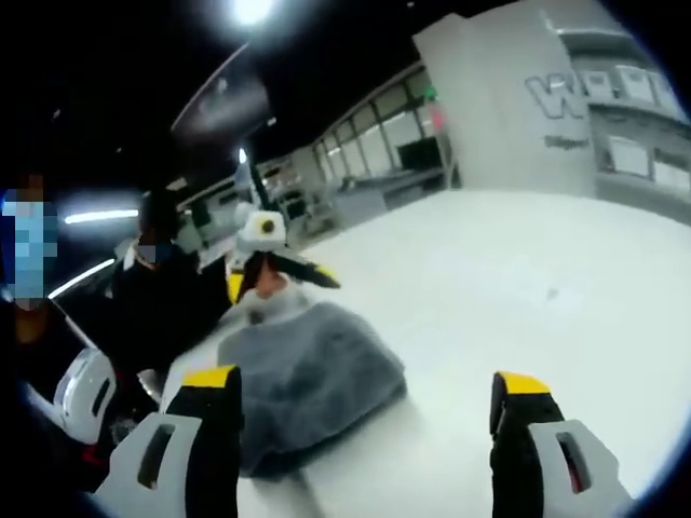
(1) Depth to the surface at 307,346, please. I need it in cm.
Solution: 19.2 centimetres.
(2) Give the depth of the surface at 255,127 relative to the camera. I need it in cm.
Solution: 54.0 centimetres.
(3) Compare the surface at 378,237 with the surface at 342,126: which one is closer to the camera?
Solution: The surface at 378,237.
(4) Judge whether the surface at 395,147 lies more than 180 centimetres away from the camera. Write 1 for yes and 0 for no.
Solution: 1
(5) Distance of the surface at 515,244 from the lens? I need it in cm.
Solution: 37.1 centimetres.
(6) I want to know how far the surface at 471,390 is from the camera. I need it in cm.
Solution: 17.3 centimetres.
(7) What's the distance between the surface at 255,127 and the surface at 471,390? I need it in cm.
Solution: 77.1 centimetres.
